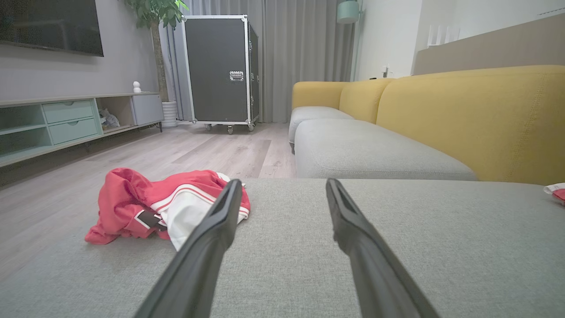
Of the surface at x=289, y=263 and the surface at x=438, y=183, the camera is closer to the surface at x=289, y=263.
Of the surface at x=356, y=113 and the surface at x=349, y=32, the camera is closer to the surface at x=356, y=113.
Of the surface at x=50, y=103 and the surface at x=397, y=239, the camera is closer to the surface at x=397, y=239.
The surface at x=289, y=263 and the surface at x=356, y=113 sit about 2.09 metres from each other.
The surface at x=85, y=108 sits 1.71 metres from the camera.
